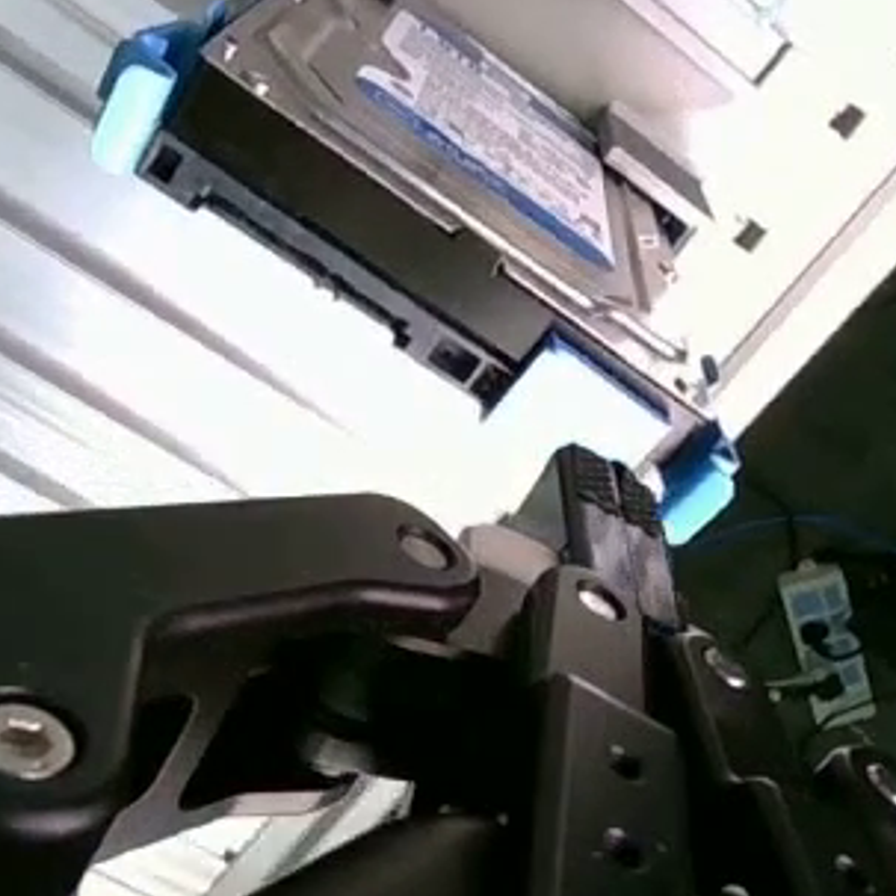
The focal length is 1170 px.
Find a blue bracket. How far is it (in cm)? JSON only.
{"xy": [149, 66], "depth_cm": 16.5}
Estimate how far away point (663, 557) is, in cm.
15.1
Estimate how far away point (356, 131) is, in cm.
18.6
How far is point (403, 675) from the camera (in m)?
0.111
